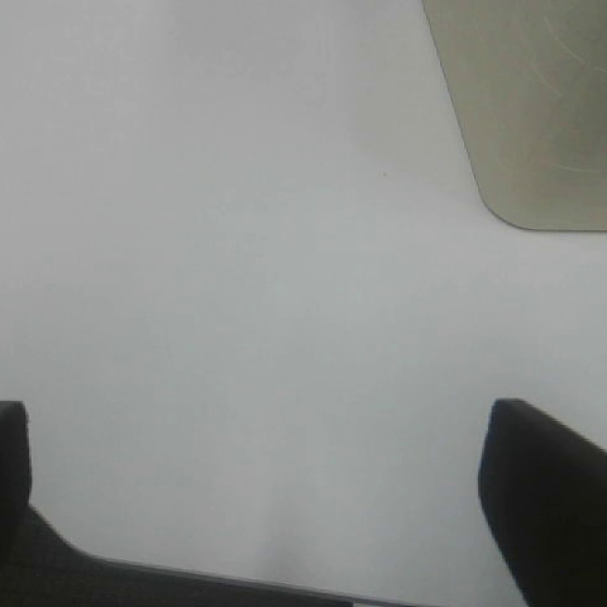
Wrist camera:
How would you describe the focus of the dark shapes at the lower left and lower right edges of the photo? Blurry and out of focus
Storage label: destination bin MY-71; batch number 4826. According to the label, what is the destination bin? The destination bin is MY-71.
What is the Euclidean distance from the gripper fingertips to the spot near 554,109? Approx. 301 mm.
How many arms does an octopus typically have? An octopus typically has eight arms.
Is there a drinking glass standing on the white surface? No, there is not.
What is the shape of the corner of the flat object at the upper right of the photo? Rounded
